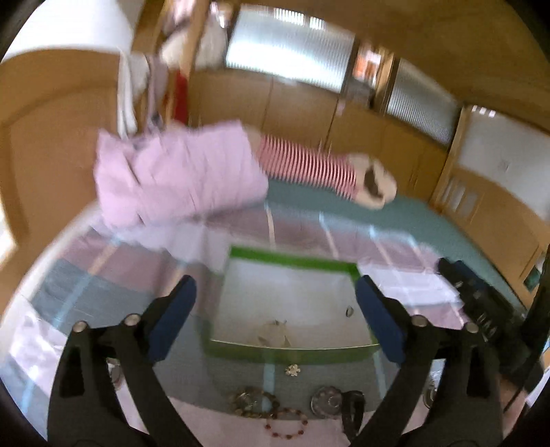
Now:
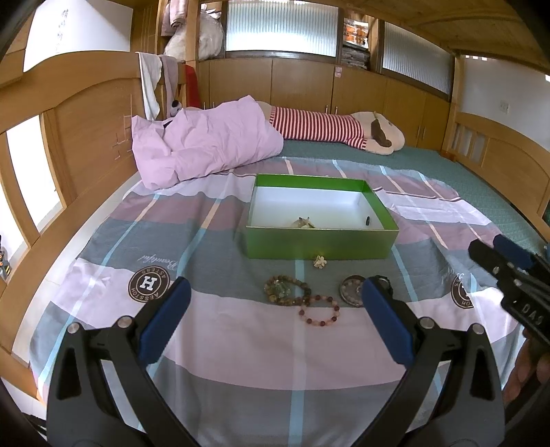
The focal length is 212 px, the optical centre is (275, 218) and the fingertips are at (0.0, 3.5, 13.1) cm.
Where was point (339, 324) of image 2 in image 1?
[306, 435]
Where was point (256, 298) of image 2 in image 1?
[220, 408]
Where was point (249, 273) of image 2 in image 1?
[213, 379]
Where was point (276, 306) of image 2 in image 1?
[242, 417]
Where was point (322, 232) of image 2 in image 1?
[297, 350]
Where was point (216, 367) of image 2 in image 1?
out of view
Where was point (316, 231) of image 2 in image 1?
[290, 350]
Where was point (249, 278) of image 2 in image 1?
[213, 385]
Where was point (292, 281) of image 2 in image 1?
[259, 392]
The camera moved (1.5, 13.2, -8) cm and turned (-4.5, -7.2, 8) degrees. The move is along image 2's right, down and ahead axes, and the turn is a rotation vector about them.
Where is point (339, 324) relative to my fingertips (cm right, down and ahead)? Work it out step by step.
In image 1: (306, 435)
Lens distortion: too large to triangulate
Depth by eye: about 26.7 cm
Right of the camera: about 9.2 cm
Down from the camera: about 15.1 cm
From the fingertips = (right, down, depth) - fingertips = (9.2, 15.1, 26.7) - (0.0, 3.5, 13.1) = (9.2, 11.6, 13.6) cm
If I closed now, would that point be between the fingertips? no
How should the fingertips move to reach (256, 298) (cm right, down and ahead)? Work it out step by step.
In image 1: (220, 408)
Lens distortion: too large to triangulate
Depth by eye: about 30.2 cm
Right of the camera: about -2.8 cm
Down from the camera: about 12.0 cm
From the fingertips = (right, down, depth) - fingertips = (-2.8, 12.0, 30.2) - (0.0, 3.5, 13.1) = (-2.8, 8.5, 17.1) cm
If I closed now, would that point be between the fingertips? no
